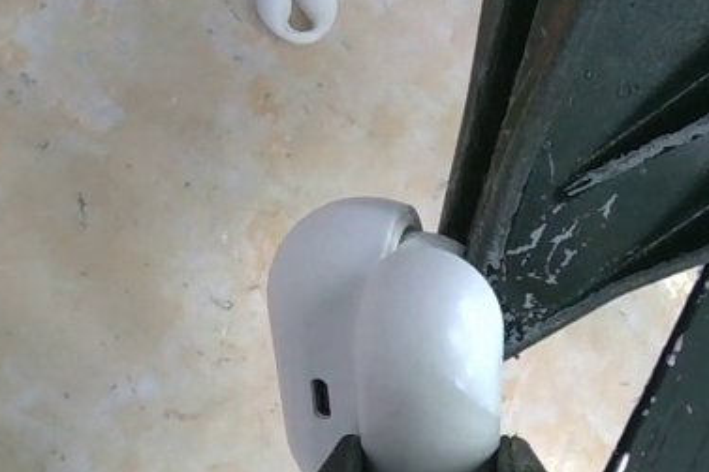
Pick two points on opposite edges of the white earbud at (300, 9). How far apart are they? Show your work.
True size ≈ 2.7 cm
Edges: (259, 16), (337, 4)
Size in the image = √((337 - 259)² + (16 - 4)²) = 79 px
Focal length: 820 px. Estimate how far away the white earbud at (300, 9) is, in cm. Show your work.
Depth = focal length × true size / size in the image = 820 × 2.7 / 79 = 28.0 cm
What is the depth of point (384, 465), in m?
0.130
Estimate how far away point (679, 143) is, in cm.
12.4
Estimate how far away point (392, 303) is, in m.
0.121
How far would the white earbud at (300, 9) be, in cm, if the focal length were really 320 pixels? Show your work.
Depth = focal length × true size / size in the image = 320 × 2.7 / 79 = 10.9 cm
